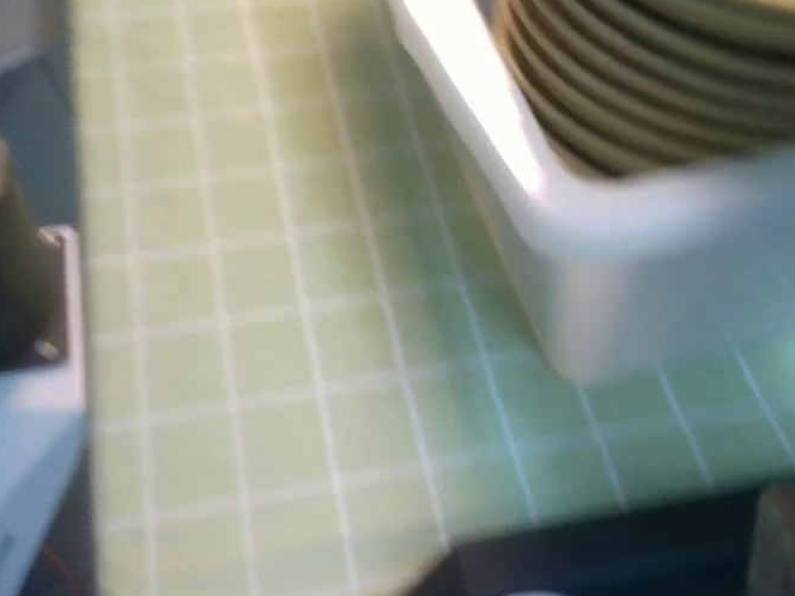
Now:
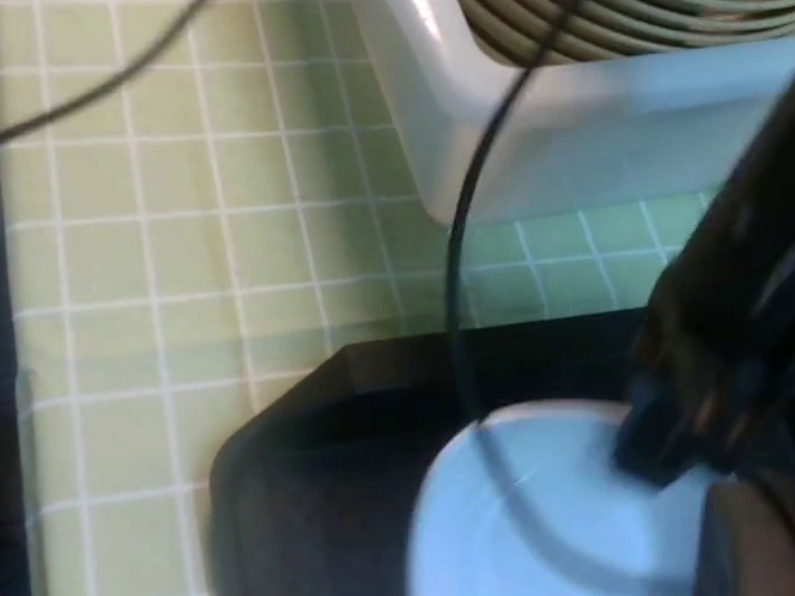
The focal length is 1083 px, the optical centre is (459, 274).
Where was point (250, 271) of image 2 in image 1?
[351, 456]
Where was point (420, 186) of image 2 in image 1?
[540, 337]
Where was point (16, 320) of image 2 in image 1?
[97, 534]
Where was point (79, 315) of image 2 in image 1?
[163, 524]
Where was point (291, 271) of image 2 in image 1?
[397, 452]
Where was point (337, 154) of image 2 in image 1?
[445, 313]
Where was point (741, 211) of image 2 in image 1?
moved
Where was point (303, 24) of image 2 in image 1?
[403, 176]
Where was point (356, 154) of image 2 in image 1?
[466, 311]
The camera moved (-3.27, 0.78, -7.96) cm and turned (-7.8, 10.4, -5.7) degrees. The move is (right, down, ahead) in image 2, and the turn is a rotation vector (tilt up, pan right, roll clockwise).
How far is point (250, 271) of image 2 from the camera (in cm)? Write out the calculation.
Match in image 1: (351, 456)
Lens distortion: small
Without the rotation = (351, 456) rotated by (7.8, -10.4, 5.7) degrees = (138, 289)
Disparity in x = 138 - 250 = -112 px
Pixels from centre = 138 - 459 = -321 px
Depth = (focal length × move right - pixels from centre × move ahead) / disparity = (1083 × (-3.27) - (-321) × (-7.96)) / (-112) = (-3541.41 - 2555.16) / (-112) = -6096.57 / (-112) = 54.4 cm
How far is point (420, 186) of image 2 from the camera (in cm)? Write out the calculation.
Match in image 1: (540, 337)
Lens distortion: small
Without the rotation = (540, 337) rotated by (7.8, -10.4, 5.7) degrees = (344, 187)
Disparity in x = 344 - 420 = -76 px
Pixels from centre = 344 - 459 = -115 px
Depth = (focal length × move right - pixels from centre × move ahead) / disparity = (1083 × (-3.27) - (-115) × (-7.96)) / (-76) = (-3541.41 - 915.4) / (-76) = -4456.81 / (-76) = 58.6 cm
